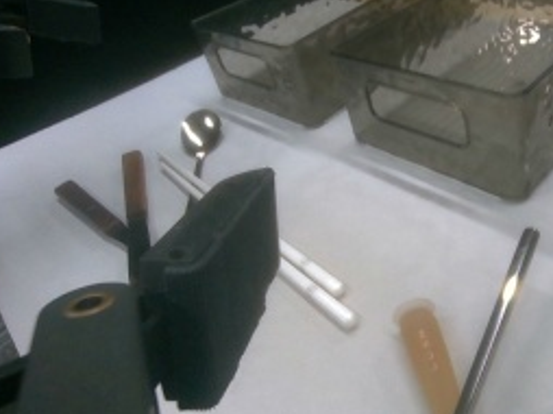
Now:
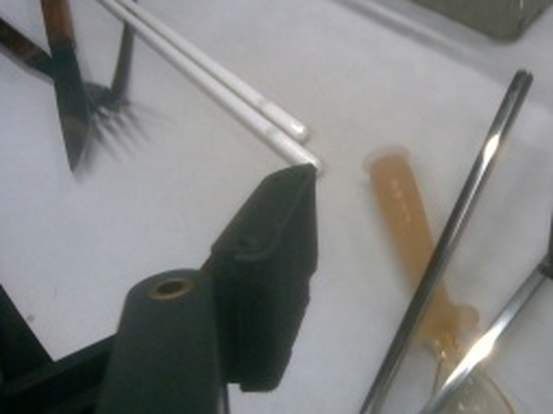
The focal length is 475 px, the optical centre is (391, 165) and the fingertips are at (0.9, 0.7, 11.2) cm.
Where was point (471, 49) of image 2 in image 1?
[486, 208]
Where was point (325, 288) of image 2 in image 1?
out of view
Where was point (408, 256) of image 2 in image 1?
[436, 404]
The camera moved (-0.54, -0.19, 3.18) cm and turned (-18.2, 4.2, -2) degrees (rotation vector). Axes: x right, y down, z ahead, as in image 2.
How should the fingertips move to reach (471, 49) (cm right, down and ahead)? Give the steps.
Same point in image 1: (486, 208)
Lens distortion: small
Without the rotation = (486, 208) rotated by (18.2, -4.2, 2) degrees = (453, 58)
Disparity in x = 453 - 471 = -18 px
Pixels from centre = 453 - 391 = 62 px
Depth = (focal length * move right - pixels from centre * move ahead) / disparity = (475 * (-0.54) - 62 * 3.18) / (-18) = (-256.5 - 197.16) / (-18) = -453.66 / (-18) = 25.2 cm
Right of the camera = (x - centre x) * depth / focal length = (471 - 391) * 25.2 / 475 = 4.2 cm
Down from the camera = (y - centre y) * depth / focal length = (49 - 165) * 25.2 / 475 = -6.2 cm
From the fingertips = (right, down, depth) - fingertips = (4.2, -6.2, 25.2) - (0.9, 0.7, 11.2) = (3.3, -6.9, 14.0) cm
Between the fingers? no
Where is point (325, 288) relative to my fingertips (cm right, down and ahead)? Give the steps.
Same point in image 1: out of view, so can't triangulate
Estimated depth ~ 18.7 cm
Right of the camera = (x - centre x) * depth / focal length = (325 - 391) * 18.7 / 475 = -2.6 cm
Down from the camera = (y - centre y) * depth / focal length = (288 - 165) * 18.7 / 475 = 4.8 cm
From the fingertips = (right, down, depth) - fingertips = (-2.6, 4.8, 18.7) - (0.9, 0.7, 11.2) = (-3.5, 4.1, 7.5) cm
Between the fingers? no
